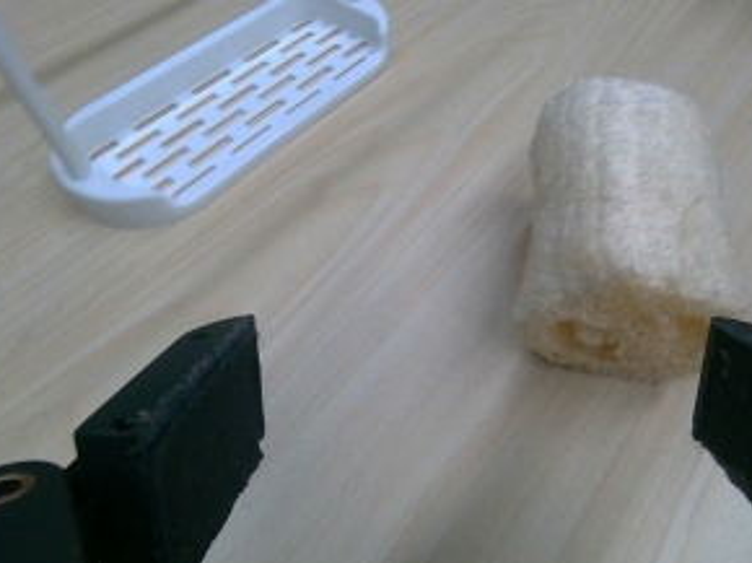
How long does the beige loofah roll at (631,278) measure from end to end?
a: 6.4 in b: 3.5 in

b

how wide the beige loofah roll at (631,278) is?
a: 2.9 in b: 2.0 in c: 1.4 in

b

